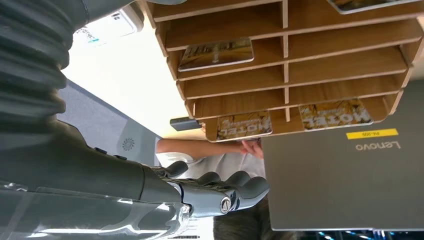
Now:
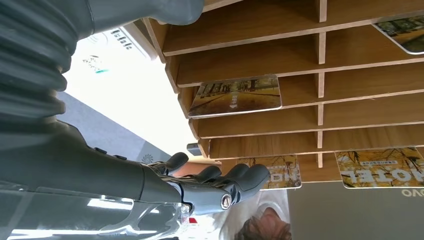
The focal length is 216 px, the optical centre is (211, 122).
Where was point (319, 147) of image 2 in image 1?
[286, 102]
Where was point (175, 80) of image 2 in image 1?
[164, 44]
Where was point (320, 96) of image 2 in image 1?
[285, 56]
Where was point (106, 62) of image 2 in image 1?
[93, 32]
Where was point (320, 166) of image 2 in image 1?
[287, 120]
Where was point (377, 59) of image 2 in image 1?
[326, 23]
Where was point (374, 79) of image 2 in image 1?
[326, 41]
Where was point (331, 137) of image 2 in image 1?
[295, 93]
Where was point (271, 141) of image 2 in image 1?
[247, 100]
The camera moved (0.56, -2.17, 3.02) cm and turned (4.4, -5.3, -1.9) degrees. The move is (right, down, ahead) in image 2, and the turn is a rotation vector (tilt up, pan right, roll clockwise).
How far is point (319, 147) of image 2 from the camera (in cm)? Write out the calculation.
Same point in image 1: (286, 102)
Lens distortion: small
Corrected for the turn = (286, 102) rotated by (-4.4, 5.3, 1.9) degrees = (309, 121)
Parallax in y = 121 - 147 = -26 px
Pixels from centre = 121 - 122 = -1 px
Depth = (focal length * move down - pixels from centre * move ahead) / parallax = (216 * (-2.17) - (-1) * 3.02) / (-26) = (-468.72 - (-3.02)) / (-26) = -465.7 / (-26) = 17.9 cm
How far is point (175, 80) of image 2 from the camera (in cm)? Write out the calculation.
Same point in image 1: (164, 44)
Lens distortion: small
Corrected for the turn = (164, 44) rotated by (-4.4, 5.3, 1.9) degrees = (188, 62)
Parallax in y = 62 - 80 = -18 px
Pixels from centre = 62 - 122 = -60 px
Depth = (focal length * move down - pixels from centre * move ahead) / parallax = (216 * (-2.17) - (-60) * 3.02) / (-18) = (-468.72 - (-181.2)) / (-18) = -287.52 / (-18) = 16.0 cm
